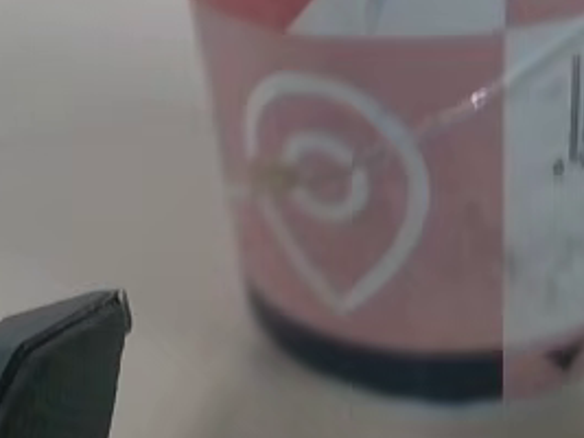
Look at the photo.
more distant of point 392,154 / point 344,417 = point 344,417
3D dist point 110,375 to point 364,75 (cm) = 4.2
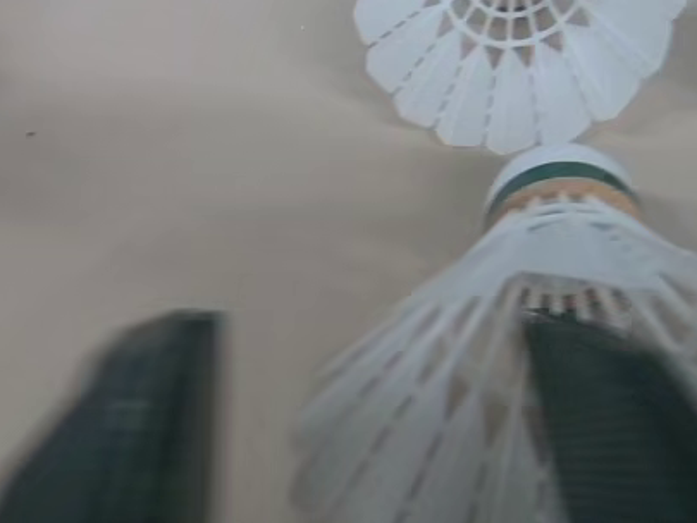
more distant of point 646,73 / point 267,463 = point 646,73
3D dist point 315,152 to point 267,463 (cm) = 7.6
